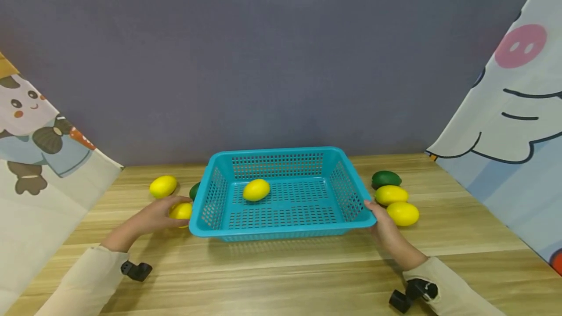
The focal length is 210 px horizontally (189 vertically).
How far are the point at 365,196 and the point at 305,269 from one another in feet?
0.652

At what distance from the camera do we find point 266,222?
487 millimetres

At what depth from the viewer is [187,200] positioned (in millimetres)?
458

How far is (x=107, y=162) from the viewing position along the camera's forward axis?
1.956 feet

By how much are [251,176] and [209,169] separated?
0.429 ft

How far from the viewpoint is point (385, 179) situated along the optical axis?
1.766ft

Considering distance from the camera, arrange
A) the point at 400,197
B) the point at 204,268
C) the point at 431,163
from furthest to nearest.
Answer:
the point at 431,163, the point at 400,197, the point at 204,268

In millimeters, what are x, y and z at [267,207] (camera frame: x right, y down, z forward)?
(-28, 140, 520)

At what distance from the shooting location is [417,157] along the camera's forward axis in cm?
68.4

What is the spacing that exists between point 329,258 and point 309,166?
0.259 metres

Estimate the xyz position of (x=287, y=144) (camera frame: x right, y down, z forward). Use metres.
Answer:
(0.084, -0.150, 2.073)

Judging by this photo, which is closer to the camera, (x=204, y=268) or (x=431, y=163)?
(x=204, y=268)

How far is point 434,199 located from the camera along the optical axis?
0.518 metres

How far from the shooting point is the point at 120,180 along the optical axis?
622 millimetres

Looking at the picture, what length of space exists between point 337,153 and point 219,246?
14.73 inches

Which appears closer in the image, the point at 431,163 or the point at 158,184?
the point at 158,184

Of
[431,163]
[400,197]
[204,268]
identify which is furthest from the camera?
[431,163]

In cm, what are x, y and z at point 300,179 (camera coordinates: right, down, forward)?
(6.4, 6.9, 59.8)

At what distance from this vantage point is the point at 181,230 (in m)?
0.466

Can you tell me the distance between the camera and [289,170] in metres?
0.581

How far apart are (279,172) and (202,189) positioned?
0.728 feet

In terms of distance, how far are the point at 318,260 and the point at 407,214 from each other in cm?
22.5

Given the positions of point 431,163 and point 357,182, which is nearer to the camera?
point 357,182
